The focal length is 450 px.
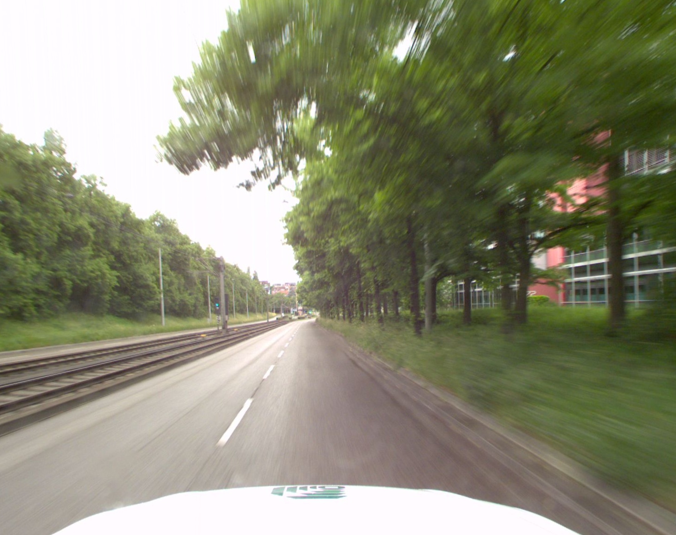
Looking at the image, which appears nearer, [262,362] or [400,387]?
[400,387]

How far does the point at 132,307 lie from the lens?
53.4 meters

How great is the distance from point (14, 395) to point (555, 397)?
10227 millimetres

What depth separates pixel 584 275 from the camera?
4517 cm

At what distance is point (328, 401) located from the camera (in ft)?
26.1

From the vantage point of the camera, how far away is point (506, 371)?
574 centimetres

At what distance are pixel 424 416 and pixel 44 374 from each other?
11216 millimetres

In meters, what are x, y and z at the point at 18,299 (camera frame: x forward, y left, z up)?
(28.78, 21.68, -2.06)

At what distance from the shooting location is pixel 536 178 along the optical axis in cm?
635

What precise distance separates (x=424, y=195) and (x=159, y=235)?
73.3 meters

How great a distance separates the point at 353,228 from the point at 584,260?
1401 inches

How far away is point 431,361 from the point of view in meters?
9.51

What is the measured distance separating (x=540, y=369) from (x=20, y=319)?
38742mm

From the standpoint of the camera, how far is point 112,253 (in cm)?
5465

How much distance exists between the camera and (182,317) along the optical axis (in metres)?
74.7

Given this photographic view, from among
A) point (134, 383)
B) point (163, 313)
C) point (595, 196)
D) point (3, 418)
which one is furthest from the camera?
point (163, 313)

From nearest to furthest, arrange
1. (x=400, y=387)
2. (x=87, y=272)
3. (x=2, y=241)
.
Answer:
(x=400, y=387), (x=2, y=241), (x=87, y=272)

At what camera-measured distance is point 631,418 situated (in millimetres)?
3517

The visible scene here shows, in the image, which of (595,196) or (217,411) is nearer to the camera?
(217,411)

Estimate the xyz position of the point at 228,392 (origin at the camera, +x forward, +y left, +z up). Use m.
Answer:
(8.94, 2.29, -2.53)

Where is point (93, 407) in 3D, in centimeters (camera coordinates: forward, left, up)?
(745, 433, -243)

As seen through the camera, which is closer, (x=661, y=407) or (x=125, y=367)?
(x=661, y=407)

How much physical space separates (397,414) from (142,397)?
16.4 ft
